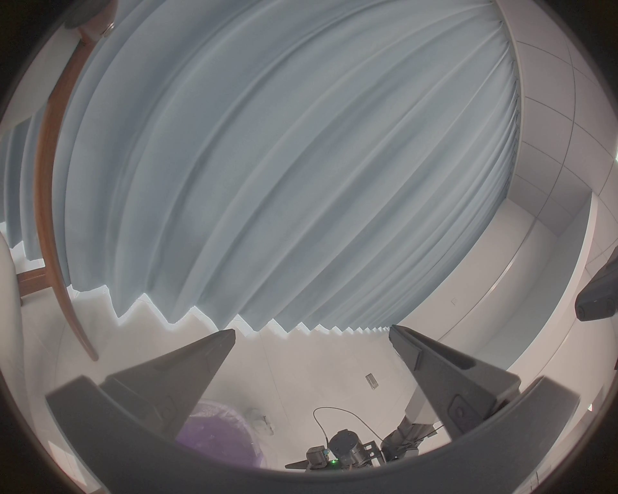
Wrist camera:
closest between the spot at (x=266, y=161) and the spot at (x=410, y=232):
spot at (x=266, y=161)
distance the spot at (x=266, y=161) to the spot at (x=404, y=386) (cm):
194.4
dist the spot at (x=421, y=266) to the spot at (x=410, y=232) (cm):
54.4
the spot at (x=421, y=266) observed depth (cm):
112.8
